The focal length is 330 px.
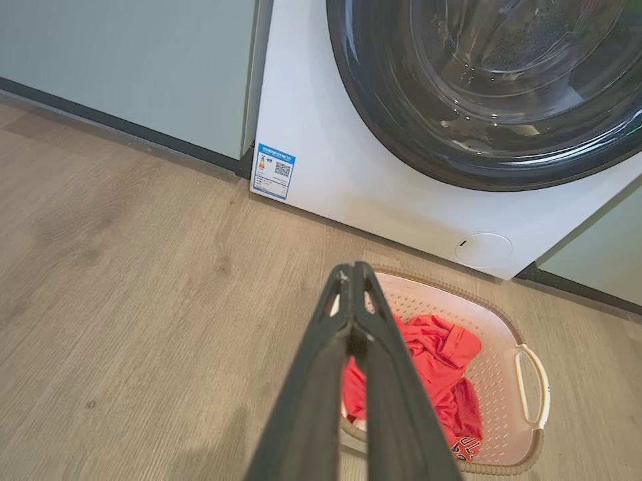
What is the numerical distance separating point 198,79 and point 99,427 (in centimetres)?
49.6

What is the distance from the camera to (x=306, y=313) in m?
0.573

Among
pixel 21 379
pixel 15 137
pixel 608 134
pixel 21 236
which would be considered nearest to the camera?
pixel 608 134

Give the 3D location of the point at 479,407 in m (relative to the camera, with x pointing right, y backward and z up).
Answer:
(0.239, -0.477, -0.256)

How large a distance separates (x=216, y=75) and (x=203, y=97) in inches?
2.04

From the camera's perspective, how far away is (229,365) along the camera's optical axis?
1.624 feet

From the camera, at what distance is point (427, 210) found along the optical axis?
23.62 inches

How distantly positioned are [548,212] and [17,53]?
37.44 inches

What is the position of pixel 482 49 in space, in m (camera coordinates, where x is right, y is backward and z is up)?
(0.215, -0.405, 0.256)

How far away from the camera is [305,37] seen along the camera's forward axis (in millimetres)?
430

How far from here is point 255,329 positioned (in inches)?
21.15

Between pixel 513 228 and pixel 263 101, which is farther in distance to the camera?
pixel 513 228

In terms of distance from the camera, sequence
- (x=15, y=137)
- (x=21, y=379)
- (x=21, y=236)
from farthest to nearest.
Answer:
1. (x=15, y=137)
2. (x=21, y=236)
3. (x=21, y=379)

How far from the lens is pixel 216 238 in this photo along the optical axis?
2.060 feet

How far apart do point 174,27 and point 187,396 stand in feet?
1.680

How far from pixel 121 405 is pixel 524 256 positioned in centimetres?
71.6

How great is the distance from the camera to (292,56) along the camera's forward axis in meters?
0.455

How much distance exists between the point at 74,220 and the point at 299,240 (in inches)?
14.88

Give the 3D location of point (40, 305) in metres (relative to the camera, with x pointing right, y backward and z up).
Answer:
(-0.387, -0.490, -0.090)

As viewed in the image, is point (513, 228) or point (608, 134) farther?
point (513, 228)

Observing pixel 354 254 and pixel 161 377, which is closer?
pixel 161 377

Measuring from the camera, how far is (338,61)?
0.419m

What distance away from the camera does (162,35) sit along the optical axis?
488 millimetres
